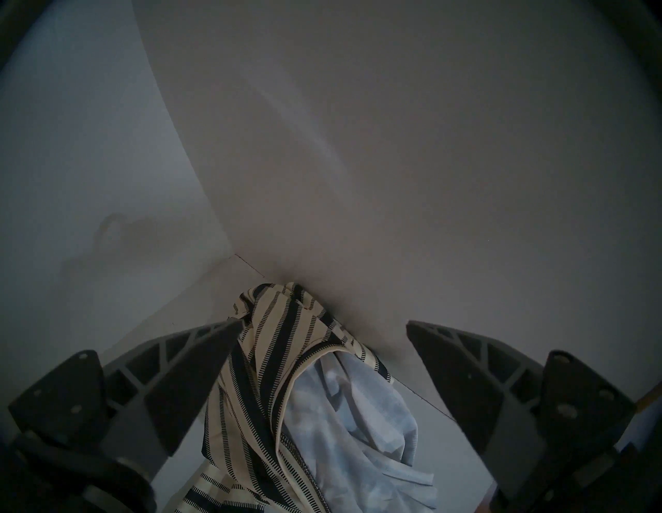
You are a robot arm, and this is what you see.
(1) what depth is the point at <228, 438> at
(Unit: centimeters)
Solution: 23.4 cm from the camera.
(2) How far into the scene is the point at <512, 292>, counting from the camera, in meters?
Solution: Looks like 0.124 m.
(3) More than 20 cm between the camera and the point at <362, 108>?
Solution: No.
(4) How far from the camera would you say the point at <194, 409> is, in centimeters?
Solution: Maybe 7.5 cm.
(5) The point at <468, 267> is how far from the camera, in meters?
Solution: I'd say 0.136 m.
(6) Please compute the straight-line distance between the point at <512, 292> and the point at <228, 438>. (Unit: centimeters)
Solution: About 28.7 cm apart.
